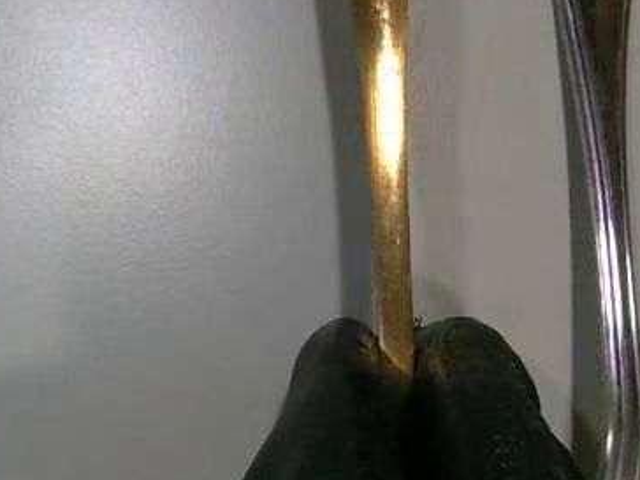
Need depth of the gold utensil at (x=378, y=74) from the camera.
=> 3.9 inches
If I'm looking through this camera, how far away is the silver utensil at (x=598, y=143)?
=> 4.6 inches
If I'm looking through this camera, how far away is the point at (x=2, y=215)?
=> 4.2 inches
